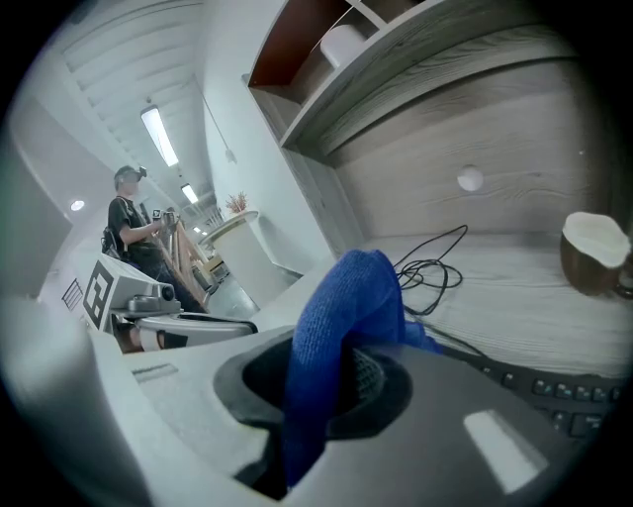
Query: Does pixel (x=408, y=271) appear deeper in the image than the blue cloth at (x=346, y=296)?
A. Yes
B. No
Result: A.
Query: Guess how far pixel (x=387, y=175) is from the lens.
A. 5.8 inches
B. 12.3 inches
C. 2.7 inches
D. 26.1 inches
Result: B.
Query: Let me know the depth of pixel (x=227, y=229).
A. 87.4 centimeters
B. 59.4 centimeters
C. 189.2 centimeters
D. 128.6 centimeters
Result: A.
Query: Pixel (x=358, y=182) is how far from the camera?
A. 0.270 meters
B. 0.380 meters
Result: B.
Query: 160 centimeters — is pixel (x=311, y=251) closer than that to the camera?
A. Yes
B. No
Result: A.
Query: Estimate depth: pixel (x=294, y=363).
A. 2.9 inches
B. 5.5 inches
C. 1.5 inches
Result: A.
